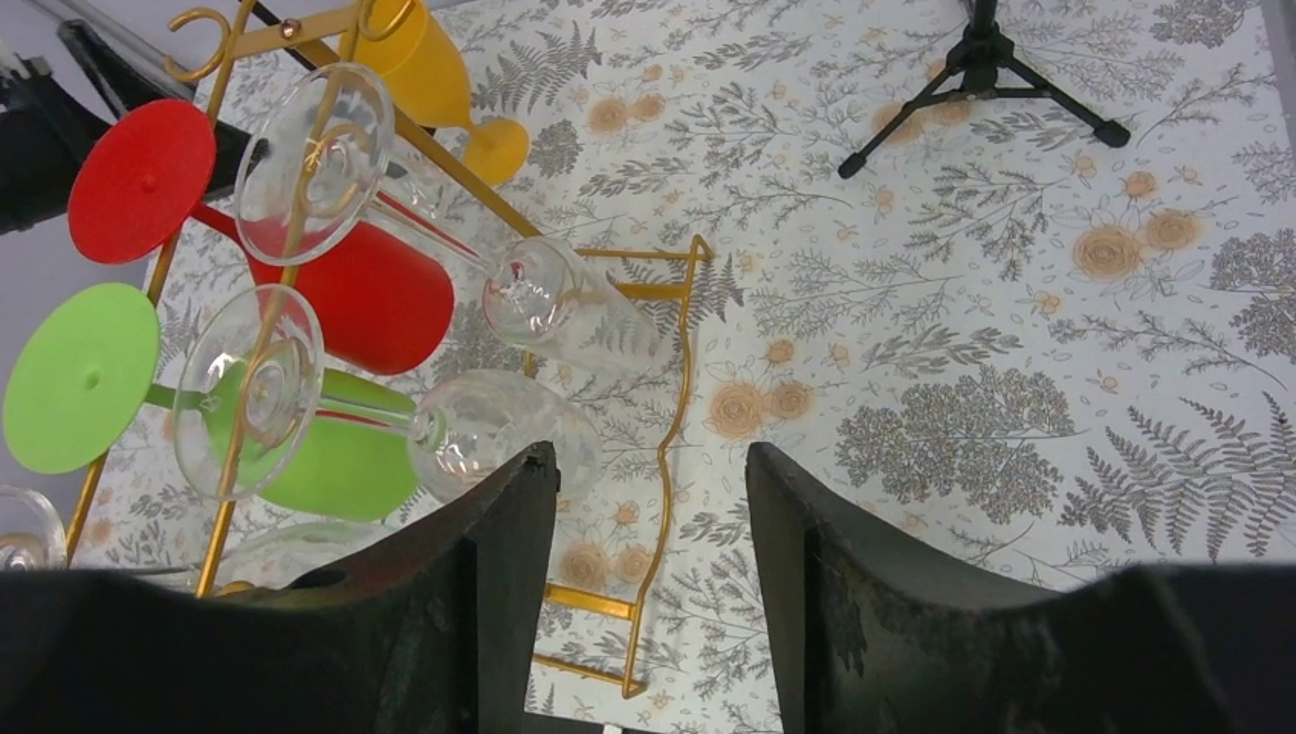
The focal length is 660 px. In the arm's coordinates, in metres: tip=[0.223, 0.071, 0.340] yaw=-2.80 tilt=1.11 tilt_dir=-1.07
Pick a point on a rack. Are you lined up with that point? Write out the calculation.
Rack: pixel (298, 34)
Where the gripper would land, going straight down: (807, 497)
Error right in the image ≈ -0.163 m
Error up in the image ≈ 0.180 m
Image right, in the arm's axes = (cos(yaw), sin(yaw)) = (cos(-2.80), sin(-2.80)) = (-0.942, -0.335)
Image up, in the arm's axes = (-sin(yaw), cos(yaw)) = (0.335, -0.942)
Move = error right × image right + error up × image up = -0.163 × (-0.942, -0.335) + 0.180 × (0.335, -0.942) = (0.214, -0.115) m
Target = tip + move = (0.223, 0.071) + (0.214, -0.115) = (0.437, -0.044) m
Distance to move = √(0.214² + (-0.115)²) = 0.243 m
Lined up (within 0.02 m)? 0.243 ≥ 0.02, so no
